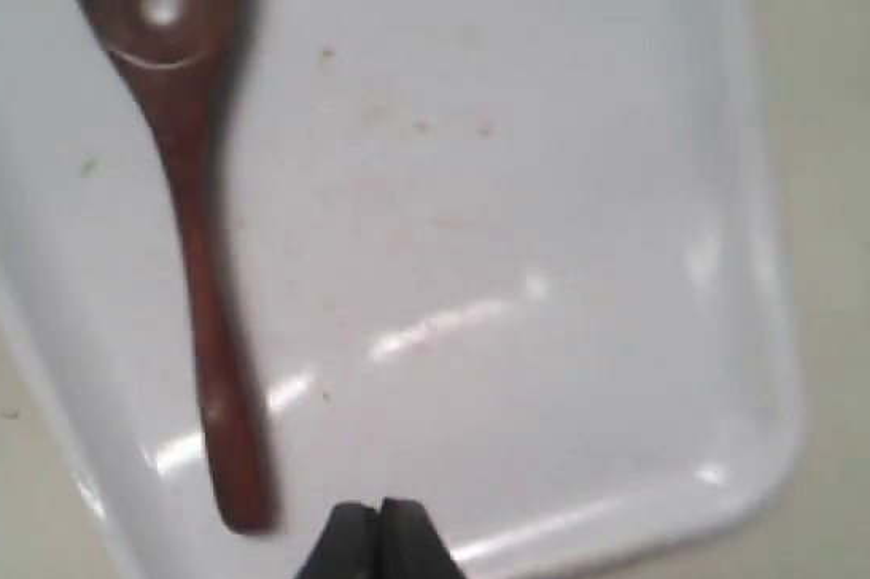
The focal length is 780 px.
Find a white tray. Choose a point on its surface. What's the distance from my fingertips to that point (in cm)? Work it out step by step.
Where the fingertips would meet: at (381, 557), depth ≈ 12.0 cm
White tray: at (546, 237), depth ≈ 20.8 cm
Forward = object depth - fingertip depth = 20.8 - 12.0 = 8.8 cm
Right of the fingertips ≈ 4.3 cm
Down from the fingertips ≈ -6.1 cm
Distance = √(forward² + right² + down²) = √(8.8² + 4.3² + (-6.1)²) = 11.5 cm
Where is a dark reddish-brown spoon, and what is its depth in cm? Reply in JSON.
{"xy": [204, 301], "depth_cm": 20.7}
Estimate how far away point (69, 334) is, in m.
0.21
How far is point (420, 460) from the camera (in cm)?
22.5
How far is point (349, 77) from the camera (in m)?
0.20
